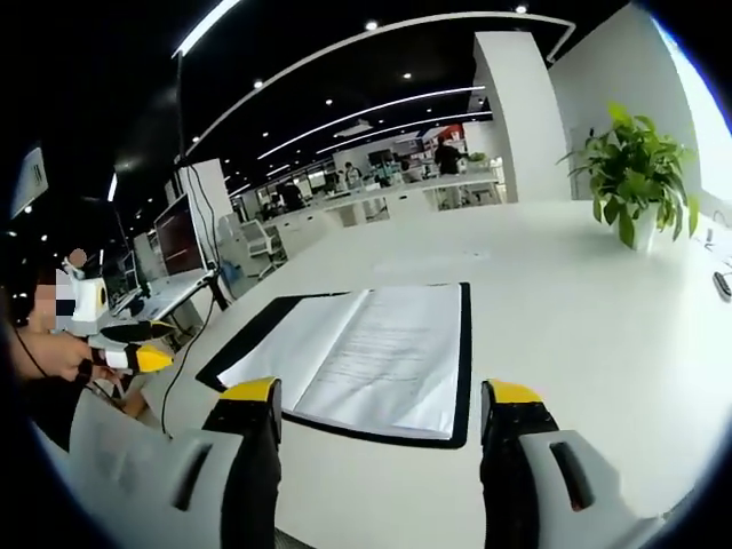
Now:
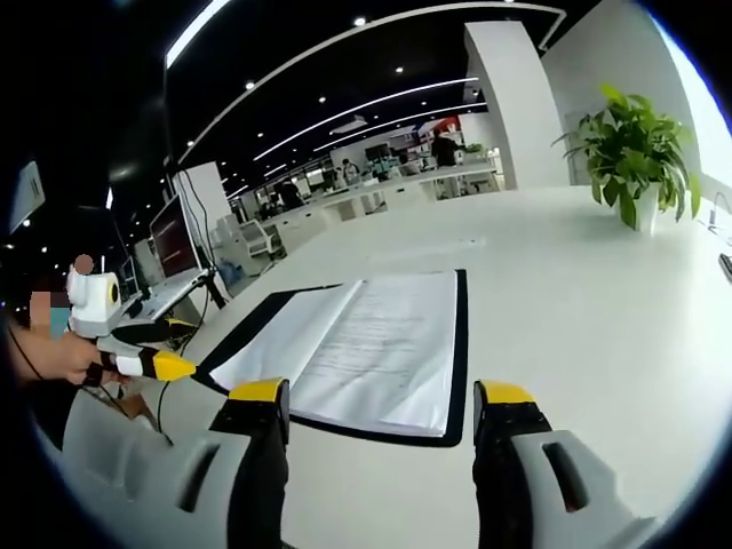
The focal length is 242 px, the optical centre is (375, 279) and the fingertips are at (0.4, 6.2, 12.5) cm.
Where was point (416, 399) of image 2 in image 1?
[425, 405]
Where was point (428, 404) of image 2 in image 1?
[437, 409]
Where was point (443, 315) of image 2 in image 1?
[448, 326]
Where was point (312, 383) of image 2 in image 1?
[324, 389]
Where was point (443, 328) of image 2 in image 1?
[449, 339]
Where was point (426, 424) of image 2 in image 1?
[435, 428]
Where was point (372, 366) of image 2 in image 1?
[382, 374]
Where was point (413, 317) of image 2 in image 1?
[420, 327]
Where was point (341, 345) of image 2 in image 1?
[351, 354]
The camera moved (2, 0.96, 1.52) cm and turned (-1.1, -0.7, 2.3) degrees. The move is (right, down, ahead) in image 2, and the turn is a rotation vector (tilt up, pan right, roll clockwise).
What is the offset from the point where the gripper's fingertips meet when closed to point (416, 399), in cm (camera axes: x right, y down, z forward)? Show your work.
In image 1: (425, 405)
Lens distortion: too large to triangulate
Estimated depth: about 20.2 cm
Right of the camera: about 3.7 cm
Down from the camera: about 11.1 cm
From the fingertips = (right, down, depth) - fingertips = (3.7, 11.1, 20.2) - (0.4, 6.2, 12.5) = (3.3, 4.9, 7.7) cm
Would closing now pinch that exact spot? no
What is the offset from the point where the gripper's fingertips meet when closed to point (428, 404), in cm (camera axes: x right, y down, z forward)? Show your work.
In image 1: (437, 409)
Lens distortion: too large to triangulate
Estimated depth: about 19.5 cm
Right of the camera: about 4.8 cm
Down from the camera: about 11.3 cm
From the fingertips = (right, down, depth) - fingertips = (4.8, 11.3, 19.5) - (0.4, 6.2, 12.5) = (4.4, 5.1, 7.0) cm
Would closing now pinch that exact spot? no
